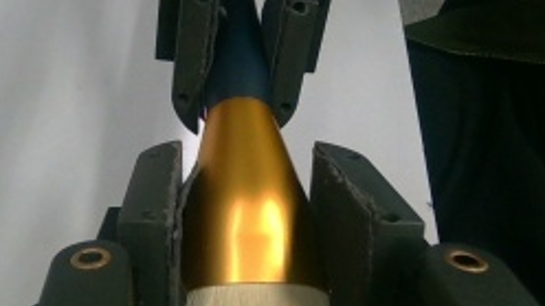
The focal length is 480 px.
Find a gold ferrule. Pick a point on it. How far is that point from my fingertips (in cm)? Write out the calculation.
Where the fingertips would meet: at (249, 179), depth: about 11.2 cm
Gold ferrule: at (247, 245), depth: about 7.7 cm
Ahead = object depth - fingertip depth = 7.7 - 11.2 = -3.5 cm
Right of the fingertips: about -0.4 cm
Down from the fingertips: about 0.9 cm
Total distance = sqrt(ahead^2 + right^2 + down^2) = sqrt((-3.5)^2 + (-0.4)^2 + 0.9^2) = 3.6 cm
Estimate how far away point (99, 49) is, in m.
0.209
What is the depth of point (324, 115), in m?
0.212
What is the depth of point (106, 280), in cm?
6.1
